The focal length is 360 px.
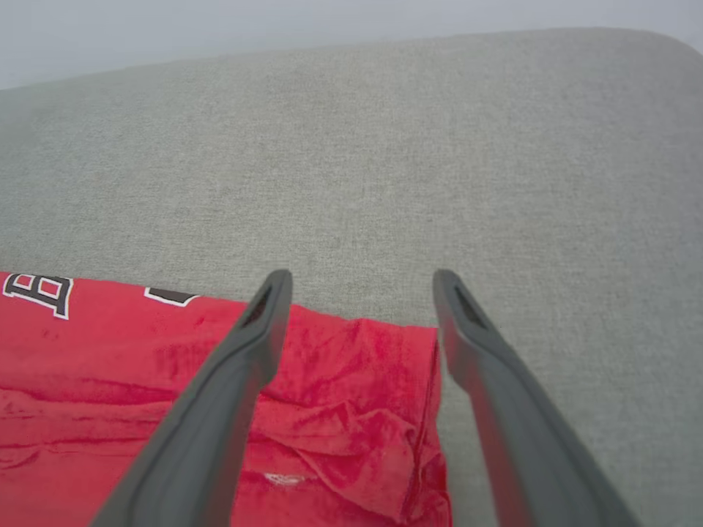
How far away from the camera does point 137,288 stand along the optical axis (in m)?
0.228

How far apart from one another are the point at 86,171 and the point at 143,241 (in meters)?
0.117

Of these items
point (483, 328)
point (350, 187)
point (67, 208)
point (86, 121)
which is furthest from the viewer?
point (86, 121)

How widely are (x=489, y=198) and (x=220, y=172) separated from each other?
0.666 feet

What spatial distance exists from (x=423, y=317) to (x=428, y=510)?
0.092m

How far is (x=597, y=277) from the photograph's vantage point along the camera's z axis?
203 mm

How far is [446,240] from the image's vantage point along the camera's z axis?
225mm

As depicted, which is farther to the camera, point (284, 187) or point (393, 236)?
point (284, 187)

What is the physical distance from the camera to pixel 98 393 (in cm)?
19.9

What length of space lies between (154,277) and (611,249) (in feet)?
0.950

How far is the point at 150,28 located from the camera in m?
0.572

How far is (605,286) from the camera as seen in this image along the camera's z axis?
20.0cm

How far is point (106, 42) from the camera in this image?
60.0 cm

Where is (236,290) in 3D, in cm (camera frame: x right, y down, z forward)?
(-7.2, 1.7, 22.5)

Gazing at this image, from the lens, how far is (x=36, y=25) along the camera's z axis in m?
0.583

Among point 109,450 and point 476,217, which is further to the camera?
point 476,217

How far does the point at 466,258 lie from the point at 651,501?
0.473ft

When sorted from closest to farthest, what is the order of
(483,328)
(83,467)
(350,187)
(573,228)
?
1. (483,328)
2. (83,467)
3. (573,228)
4. (350,187)

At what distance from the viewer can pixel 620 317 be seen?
191 millimetres

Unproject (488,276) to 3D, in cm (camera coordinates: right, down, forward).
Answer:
(8.0, 0.7, 21.0)

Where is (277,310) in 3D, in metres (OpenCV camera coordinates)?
(-0.019, 0.012, 0.093)

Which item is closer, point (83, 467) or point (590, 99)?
point (83, 467)

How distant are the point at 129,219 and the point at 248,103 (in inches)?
5.90
